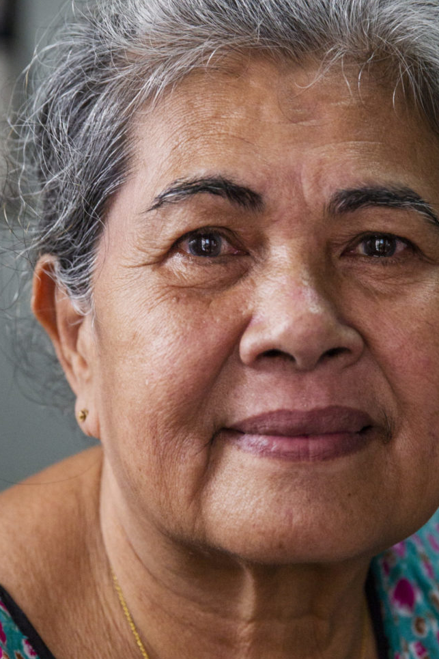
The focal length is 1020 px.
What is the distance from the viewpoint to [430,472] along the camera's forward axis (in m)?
0.99

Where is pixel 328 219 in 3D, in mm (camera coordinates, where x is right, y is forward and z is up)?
(102, 977, 103)

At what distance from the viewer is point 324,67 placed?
1015 mm

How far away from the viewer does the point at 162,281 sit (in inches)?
39.1

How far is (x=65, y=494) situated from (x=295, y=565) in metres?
0.32

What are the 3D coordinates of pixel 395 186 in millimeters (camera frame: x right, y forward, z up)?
(170, 1000, 137)

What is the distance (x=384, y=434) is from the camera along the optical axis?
3.20 feet

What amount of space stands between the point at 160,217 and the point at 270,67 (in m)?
0.18

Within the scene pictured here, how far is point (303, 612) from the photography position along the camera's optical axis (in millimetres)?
1078

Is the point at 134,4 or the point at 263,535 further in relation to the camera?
the point at 134,4

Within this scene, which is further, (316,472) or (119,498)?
(119,498)

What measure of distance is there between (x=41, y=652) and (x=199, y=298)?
38 cm

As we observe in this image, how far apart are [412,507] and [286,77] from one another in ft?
1.42

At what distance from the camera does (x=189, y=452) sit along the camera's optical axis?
96cm

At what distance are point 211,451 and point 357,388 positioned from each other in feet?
0.49

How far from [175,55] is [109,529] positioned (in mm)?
512

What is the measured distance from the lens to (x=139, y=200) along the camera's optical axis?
1025 millimetres

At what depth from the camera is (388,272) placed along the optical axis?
3.30 ft

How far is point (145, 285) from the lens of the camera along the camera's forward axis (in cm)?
100

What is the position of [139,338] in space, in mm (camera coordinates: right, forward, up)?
(-76, 988, -9)
